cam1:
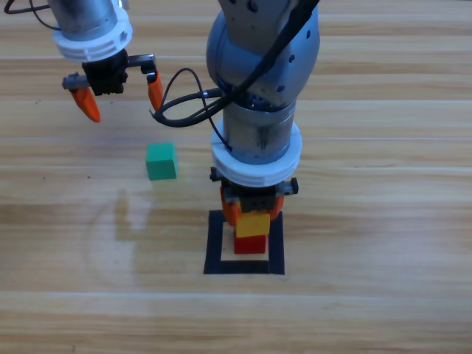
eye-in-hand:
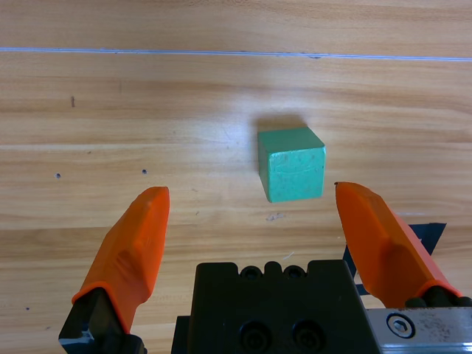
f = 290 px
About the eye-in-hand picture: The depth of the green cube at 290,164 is 196 mm.
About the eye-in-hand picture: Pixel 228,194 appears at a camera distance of 252 mm.
